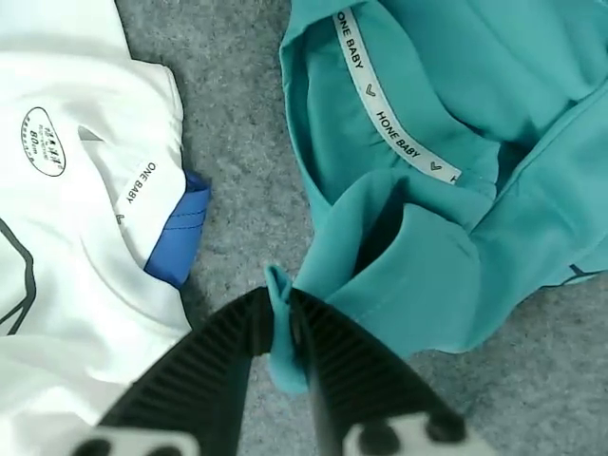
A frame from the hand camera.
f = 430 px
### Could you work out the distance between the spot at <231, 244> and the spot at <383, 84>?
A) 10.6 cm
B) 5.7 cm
A

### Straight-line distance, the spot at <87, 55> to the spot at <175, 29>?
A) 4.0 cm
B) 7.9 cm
A

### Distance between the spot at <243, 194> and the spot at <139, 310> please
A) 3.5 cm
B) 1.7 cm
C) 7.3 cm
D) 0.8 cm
C

